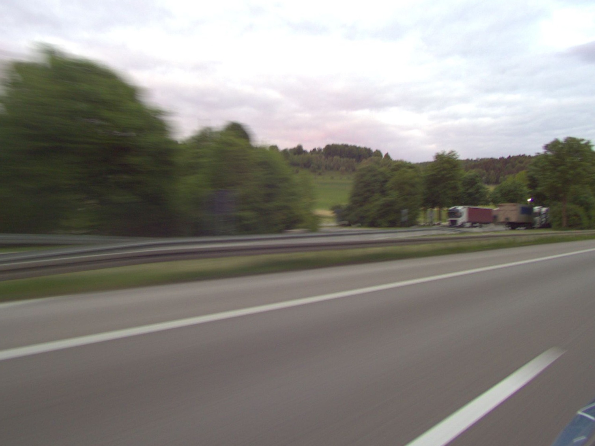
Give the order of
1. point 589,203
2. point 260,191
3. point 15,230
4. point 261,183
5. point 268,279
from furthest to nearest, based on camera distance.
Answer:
1. point 589,203
2. point 261,183
3. point 260,191
4. point 15,230
5. point 268,279

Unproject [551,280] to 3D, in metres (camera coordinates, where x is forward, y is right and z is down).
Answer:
(10.19, 6.33, 1.38)

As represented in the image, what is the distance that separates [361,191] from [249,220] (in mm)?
43747

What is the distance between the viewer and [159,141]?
24.5m

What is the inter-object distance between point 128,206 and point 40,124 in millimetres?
6855

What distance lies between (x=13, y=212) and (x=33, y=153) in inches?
181

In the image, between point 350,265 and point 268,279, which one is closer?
point 268,279

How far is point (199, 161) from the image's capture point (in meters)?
35.5

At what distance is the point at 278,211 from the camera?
130 feet

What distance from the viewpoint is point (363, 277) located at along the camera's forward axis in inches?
410

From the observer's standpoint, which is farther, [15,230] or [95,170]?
[95,170]

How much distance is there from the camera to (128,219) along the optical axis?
25.1 m

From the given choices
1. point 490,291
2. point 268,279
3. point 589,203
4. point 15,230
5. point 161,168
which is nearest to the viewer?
point 490,291

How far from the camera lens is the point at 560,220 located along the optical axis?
52439mm

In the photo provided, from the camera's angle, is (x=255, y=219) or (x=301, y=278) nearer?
(x=301, y=278)

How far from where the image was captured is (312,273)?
1076 centimetres

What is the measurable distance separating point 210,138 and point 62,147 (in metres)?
19.4

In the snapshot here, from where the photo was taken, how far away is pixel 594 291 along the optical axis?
8.65 meters

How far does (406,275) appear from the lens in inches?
418

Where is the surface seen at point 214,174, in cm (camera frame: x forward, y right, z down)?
(3446, -742, -421)

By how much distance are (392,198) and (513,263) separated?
184 ft

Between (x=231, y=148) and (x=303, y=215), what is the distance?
12.1 m

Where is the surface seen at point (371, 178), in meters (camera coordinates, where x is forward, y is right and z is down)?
(74.17, 13.87, -8.08)
